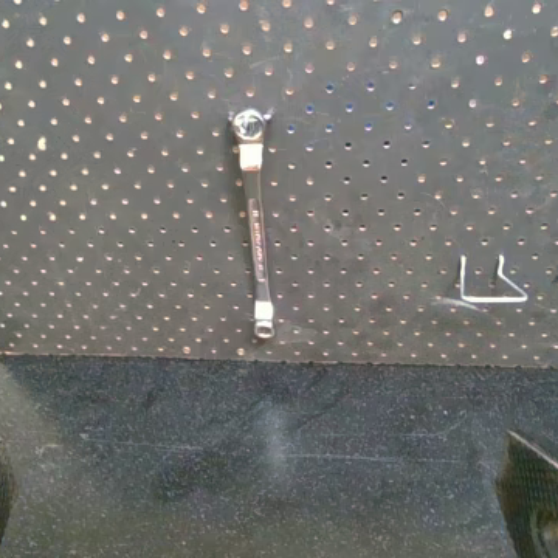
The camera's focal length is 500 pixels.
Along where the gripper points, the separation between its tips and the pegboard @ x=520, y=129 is 27.0 centimeters.
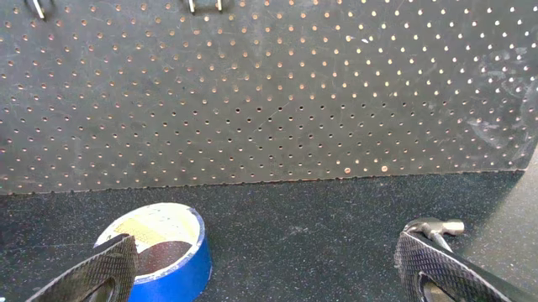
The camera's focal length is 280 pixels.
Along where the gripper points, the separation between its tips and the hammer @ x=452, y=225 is 14.9 centimeters.
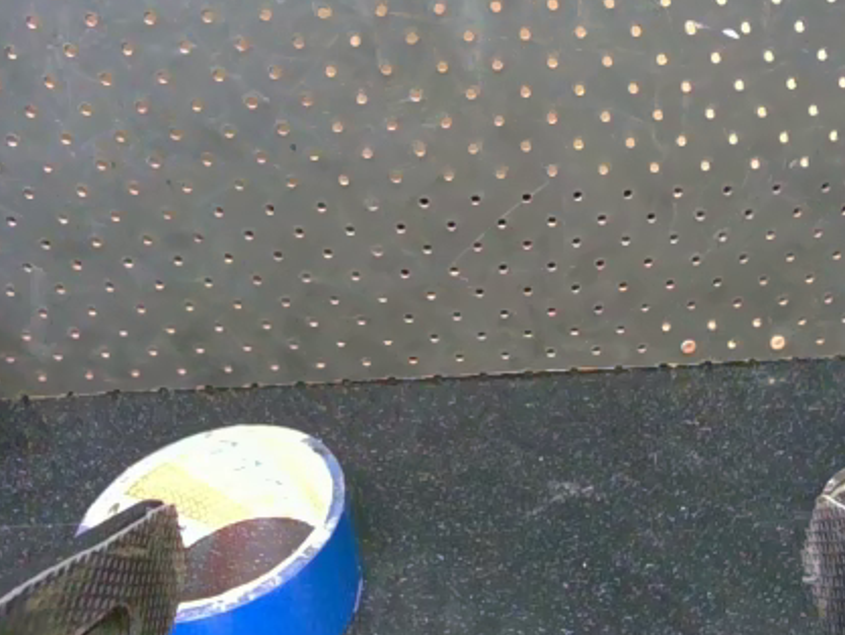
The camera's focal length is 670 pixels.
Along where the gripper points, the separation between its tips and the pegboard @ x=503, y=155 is 24.1 centimeters.
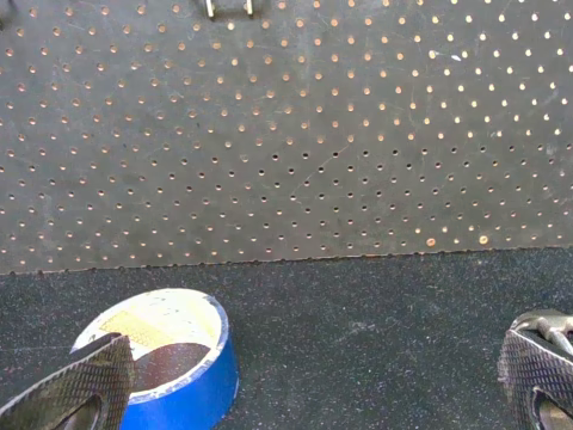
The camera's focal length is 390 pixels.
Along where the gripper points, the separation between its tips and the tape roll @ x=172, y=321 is 14.1 centimeters.
